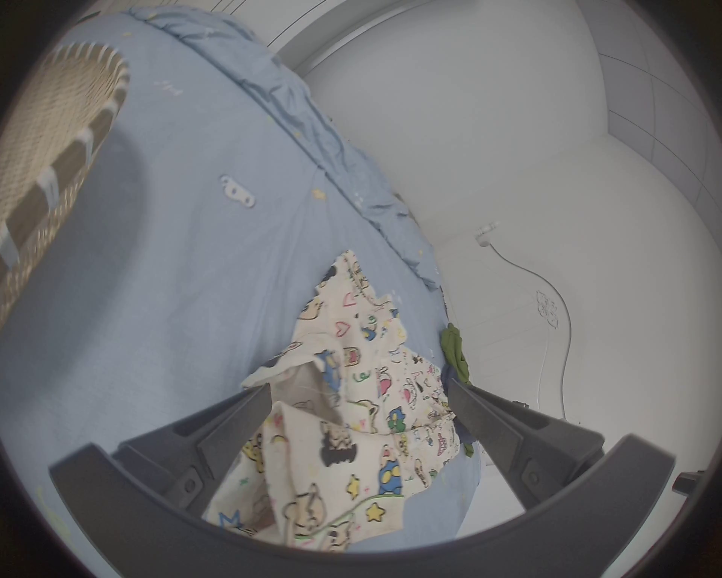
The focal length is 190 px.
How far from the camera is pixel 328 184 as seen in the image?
42.5 cm

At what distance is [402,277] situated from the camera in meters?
0.613

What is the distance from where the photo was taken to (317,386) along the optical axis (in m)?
0.185

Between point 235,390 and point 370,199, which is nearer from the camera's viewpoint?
point 235,390

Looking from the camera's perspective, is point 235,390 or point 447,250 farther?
point 447,250

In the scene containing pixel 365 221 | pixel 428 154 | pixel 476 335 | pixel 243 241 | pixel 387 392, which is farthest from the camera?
pixel 428 154

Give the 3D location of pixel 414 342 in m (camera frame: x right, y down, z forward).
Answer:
(0.139, 0.138, 0.483)

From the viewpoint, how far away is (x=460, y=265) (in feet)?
4.120

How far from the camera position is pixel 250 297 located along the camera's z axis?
167mm

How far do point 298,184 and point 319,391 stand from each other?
0.326 m

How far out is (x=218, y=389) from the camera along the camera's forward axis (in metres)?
0.112

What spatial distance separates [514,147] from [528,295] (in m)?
1.235

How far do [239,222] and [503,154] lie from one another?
1913 mm

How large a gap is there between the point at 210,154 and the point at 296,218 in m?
0.147

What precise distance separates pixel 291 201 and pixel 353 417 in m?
0.308

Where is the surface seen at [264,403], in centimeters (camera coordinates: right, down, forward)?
(-4.6, 5.5, 8.0)

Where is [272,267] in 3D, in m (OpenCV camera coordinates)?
(-0.097, -0.024, 0.204)

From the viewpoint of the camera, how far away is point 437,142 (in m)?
1.196

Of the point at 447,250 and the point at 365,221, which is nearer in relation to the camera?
the point at 365,221

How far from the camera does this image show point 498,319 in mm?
943

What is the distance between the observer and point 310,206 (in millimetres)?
319

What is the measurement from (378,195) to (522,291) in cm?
97.6

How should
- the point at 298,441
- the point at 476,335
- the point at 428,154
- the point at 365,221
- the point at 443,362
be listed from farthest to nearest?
the point at 428,154, the point at 476,335, the point at 443,362, the point at 365,221, the point at 298,441
